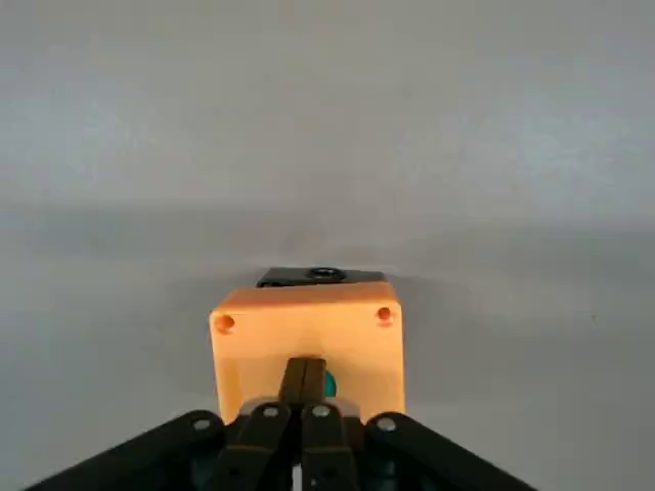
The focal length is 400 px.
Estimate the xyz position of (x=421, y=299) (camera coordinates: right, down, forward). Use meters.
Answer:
(0.054, 0.028, 0.235)

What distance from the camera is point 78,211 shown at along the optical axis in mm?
233

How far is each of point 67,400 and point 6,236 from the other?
108 mm

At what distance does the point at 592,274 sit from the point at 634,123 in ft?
0.284

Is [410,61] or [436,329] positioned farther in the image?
[436,329]

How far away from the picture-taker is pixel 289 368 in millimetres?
138

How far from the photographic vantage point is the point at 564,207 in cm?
22.5

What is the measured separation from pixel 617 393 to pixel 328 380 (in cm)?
20.0

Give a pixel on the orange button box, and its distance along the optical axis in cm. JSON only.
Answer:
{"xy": [246, 342], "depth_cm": 16.0}

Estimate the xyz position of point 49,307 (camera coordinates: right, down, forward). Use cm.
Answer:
(-17.2, 3.5, 24.2)

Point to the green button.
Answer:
(330, 386)

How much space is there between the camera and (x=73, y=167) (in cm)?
23.0

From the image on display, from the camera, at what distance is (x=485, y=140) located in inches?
8.70

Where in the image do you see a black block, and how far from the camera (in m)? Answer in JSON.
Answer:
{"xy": [292, 275], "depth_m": 0.222}

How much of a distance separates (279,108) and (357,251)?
92 millimetres

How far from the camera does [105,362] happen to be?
0.809 feet

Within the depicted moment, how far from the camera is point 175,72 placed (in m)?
0.220

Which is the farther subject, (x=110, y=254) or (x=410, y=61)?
(x=110, y=254)

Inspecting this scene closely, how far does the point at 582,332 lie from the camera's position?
235 mm
